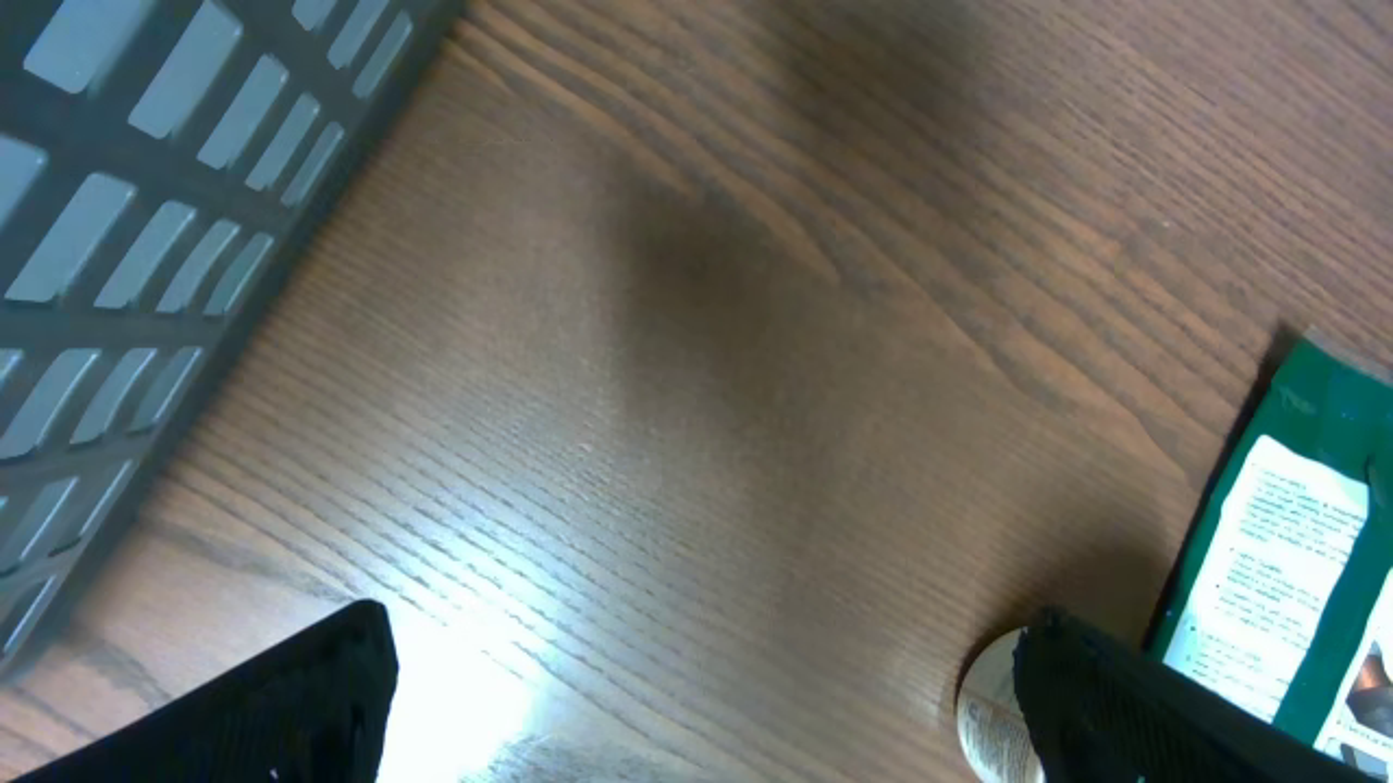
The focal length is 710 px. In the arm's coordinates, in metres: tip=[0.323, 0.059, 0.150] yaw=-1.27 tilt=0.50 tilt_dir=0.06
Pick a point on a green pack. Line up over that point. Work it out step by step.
Green pack: pixel (1285, 568)
Where the gripper would land: (641, 496)
Offset right in the picture ≈ 0.244 m
Offset up in the picture ≈ -0.027 m
Picture right, in the arm's axes = (cos(yaw), sin(yaw)) = (cos(-1.27), sin(-1.27)) = (0.296, -0.955)
Picture up, in the arm's axes = (-sin(yaw), cos(yaw)) = (0.955, 0.296)
Move = offset right × picture right + offset up × picture up = 0.244 × (0.296, -0.955) + (-0.027) × (0.955, 0.296) = (0.046, -0.241) m
Goal = tip + move = (0.323, 0.059) + (0.046, -0.241) = (0.369, -0.182) m
Distance to move = √(0.046² + (-0.241)²) = 0.245 m
Lined up to begin with (within 0.02 m)? 0.245 ≥ 0.02, so no
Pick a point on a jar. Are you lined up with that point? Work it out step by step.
Jar: pixel (991, 707)
Where the gripper would land: (641, 496)
Offset right in the picture ≈ 0.124 m
Offset up in the picture ≈ -0.074 m
Picture right, in the arm's axes = (cos(yaw), sin(yaw)) = (cos(-1.27), sin(-1.27)) = (0.296, -0.955)
Picture up, in the arm's axes = (-sin(yaw), cos(yaw)) = (0.955, 0.296)
Move = offset right × picture right + offset up × picture up = 0.124 × (0.296, -0.955) + (-0.074) × (0.955, 0.296) = (-0.034, -0.140) m
Goal = tip + move = (0.323, 0.059) + (-0.034, -0.140) = (0.289, -0.081) m
Distance to move = √((-0.034)² + (-0.140)²) = 0.144 m
Lined up (within 0.02 m)? 0.144 ≥ 0.02, so no
